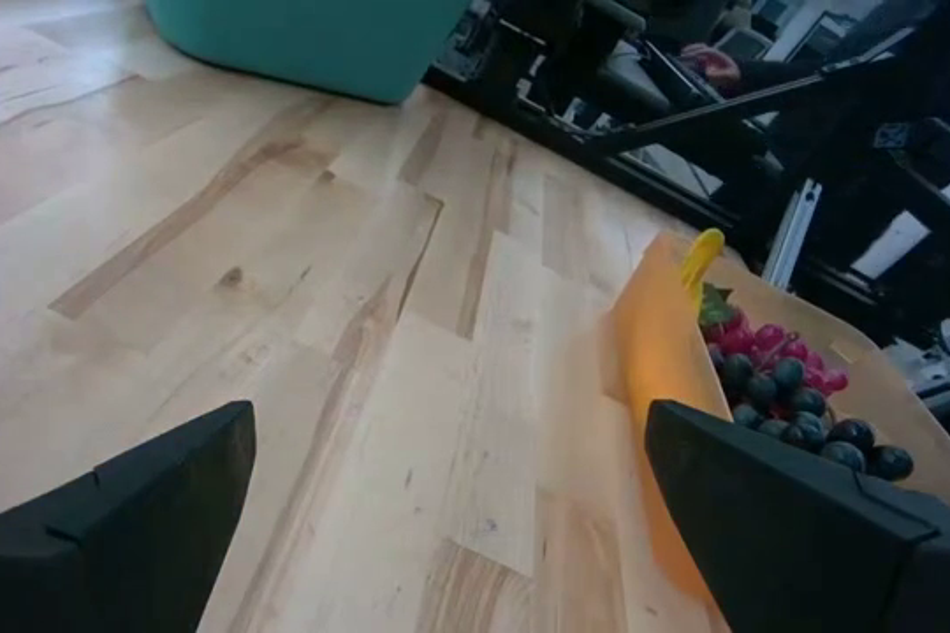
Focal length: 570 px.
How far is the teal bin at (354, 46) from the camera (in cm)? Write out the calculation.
Actual size ≈ 21.9 cm
Edge pixels: (183, 51), (438, 51)
Size in pixels = 438 − 183 = 255 px
Distance from the camera = focal length × actual size ÷ size in pixels = 570 × 21.9 ÷ 255 = 49.0 cm
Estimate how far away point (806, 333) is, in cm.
41.6
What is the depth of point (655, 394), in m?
0.318
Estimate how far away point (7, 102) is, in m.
0.308
